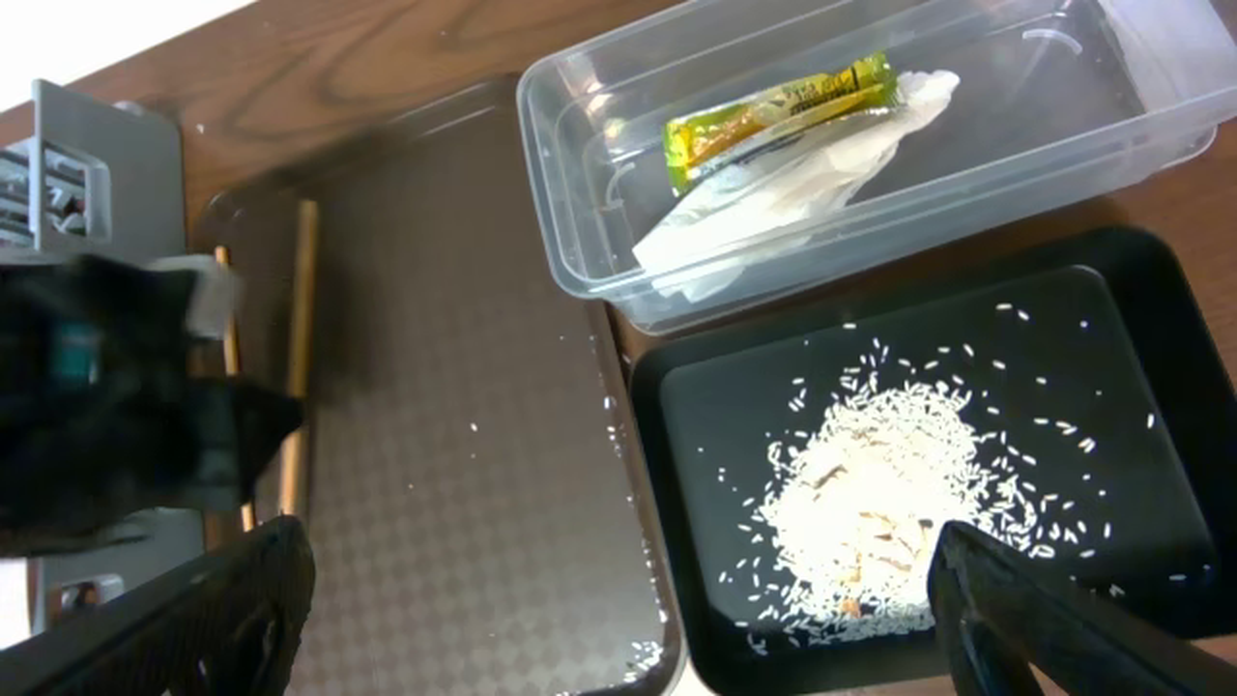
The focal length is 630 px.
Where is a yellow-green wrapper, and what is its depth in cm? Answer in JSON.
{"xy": [706, 132], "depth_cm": 37.1}
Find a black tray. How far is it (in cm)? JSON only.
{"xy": [1131, 366], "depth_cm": 32.1}
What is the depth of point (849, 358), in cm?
35.5
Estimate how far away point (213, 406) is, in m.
0.306
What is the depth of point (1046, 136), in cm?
34.8
